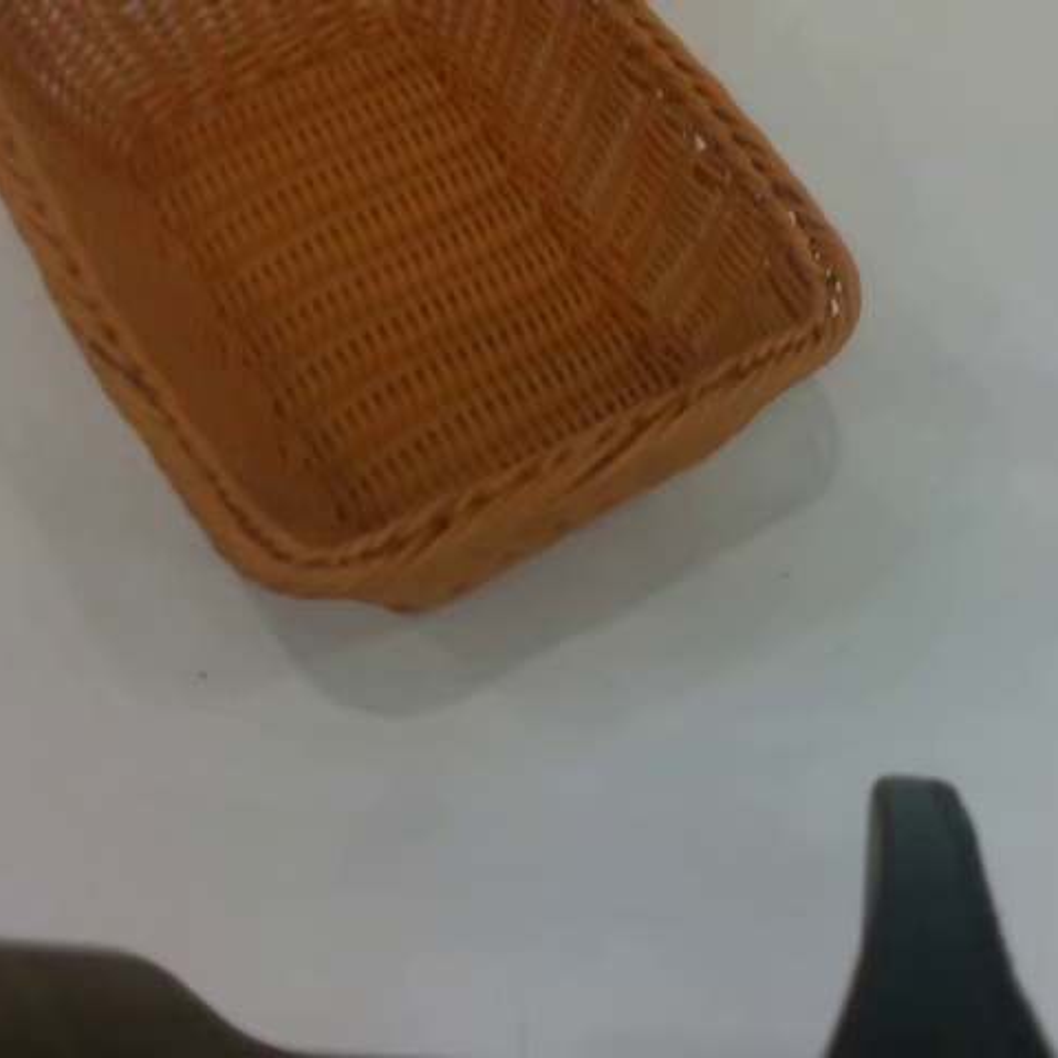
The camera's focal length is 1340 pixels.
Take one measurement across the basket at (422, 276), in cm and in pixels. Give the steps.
Physical span: about 21.8 cm
Edge pixels: (60, 305), (858, 305)
Apparent span = 858 - 60 = 798 px
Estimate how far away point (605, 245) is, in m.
0.48
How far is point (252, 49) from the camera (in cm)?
48.8
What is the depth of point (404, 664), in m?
0.43
